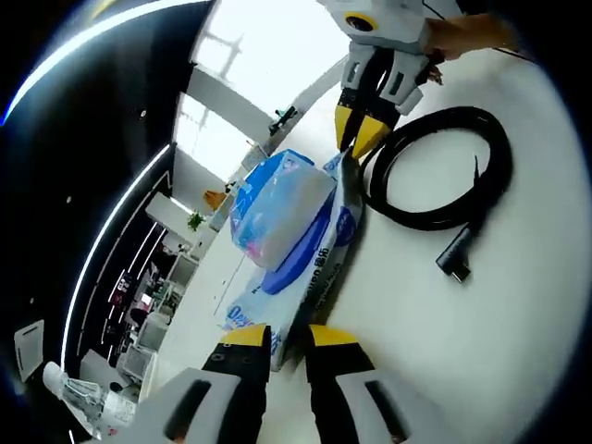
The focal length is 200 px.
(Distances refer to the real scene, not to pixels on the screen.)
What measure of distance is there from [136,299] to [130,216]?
275.1 cm

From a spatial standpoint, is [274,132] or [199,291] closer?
[199,291]

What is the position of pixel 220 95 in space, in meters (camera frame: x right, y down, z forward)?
(-1.130, -2.221, 2.385)

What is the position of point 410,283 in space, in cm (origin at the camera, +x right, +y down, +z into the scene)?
(6.4, 2.6, 9.1)

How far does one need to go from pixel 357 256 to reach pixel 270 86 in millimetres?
2800

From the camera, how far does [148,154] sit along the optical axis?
3204 mm

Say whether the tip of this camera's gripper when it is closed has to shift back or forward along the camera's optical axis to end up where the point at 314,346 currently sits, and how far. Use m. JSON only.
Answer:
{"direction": "back", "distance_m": 0.044}

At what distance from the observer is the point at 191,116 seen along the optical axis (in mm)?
3004

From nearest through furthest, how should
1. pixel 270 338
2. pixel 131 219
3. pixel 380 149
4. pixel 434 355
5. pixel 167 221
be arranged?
pixel 434 355, pixel 270 338, pixel 380 149, pixel 131 219, pixel 167 221

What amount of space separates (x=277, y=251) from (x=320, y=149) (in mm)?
284

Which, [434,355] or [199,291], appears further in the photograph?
[199,291]

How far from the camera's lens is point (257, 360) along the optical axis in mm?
69

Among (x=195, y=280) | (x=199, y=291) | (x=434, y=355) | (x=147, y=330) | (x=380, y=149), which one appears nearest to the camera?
(x=434, y=355)

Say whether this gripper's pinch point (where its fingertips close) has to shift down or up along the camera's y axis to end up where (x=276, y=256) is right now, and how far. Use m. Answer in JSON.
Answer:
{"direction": "up", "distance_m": 0.032}

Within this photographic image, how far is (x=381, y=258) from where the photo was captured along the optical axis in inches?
4.61

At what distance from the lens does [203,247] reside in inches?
117.47

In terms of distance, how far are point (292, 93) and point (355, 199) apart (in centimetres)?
263.2

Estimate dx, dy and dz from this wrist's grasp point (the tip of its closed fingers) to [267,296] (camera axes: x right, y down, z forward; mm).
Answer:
(-20, 5, 50)

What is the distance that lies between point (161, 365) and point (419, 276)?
838mm

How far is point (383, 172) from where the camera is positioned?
15.6cm

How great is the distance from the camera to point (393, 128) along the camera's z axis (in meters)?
0.142

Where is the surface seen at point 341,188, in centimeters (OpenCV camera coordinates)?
(4.0, -3.8, 15.0)

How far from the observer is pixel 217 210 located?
337.6cm

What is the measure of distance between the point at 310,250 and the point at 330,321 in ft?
0.190

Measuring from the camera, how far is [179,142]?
388.3cm

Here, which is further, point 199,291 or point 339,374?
point 199,291

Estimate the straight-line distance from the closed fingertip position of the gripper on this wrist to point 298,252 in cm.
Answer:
5.4
